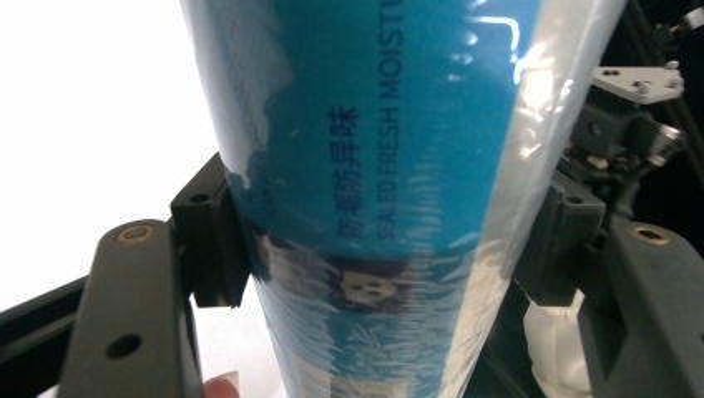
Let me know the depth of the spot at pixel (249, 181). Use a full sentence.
The distance from the camera to the spot at pixel (249, 181) is 6.5cm.
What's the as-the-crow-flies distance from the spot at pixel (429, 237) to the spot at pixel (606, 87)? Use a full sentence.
Measured in 3D, the distance from the spot at pixel (429, 237) to the spot at pixel (606, 87) is 22.8cm.
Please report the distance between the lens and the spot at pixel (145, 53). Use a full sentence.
From the look of it, the spot at pixel (145, 53) is 29.7cm from the camera.
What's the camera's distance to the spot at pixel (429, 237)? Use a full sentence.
From the look of it, the spot at pixel (429, 237) is 6.3cm from the camera.
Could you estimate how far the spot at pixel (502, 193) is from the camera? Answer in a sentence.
The camera's distance to the spot at pixel (502, 193) comes out to 6.2cm.
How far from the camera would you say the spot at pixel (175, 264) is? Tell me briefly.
The spot at pixel (175, 264) is at a depth of 6.8cm.
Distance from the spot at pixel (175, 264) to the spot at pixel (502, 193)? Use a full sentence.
Going straight from the spot at pixel (502, 193) to the spot at pixel (175, 264) covers 6.1cm.
